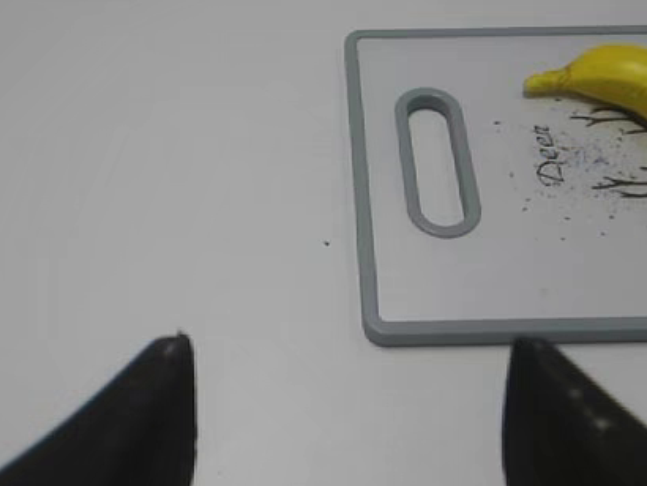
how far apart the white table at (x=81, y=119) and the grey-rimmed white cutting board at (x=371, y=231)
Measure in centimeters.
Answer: I get 19.0 centimeters.
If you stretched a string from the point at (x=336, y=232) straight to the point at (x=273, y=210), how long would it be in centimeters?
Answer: The distance is about 3.7 centimeters.
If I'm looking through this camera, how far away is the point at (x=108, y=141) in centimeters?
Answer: Around 44.8 centimeters.
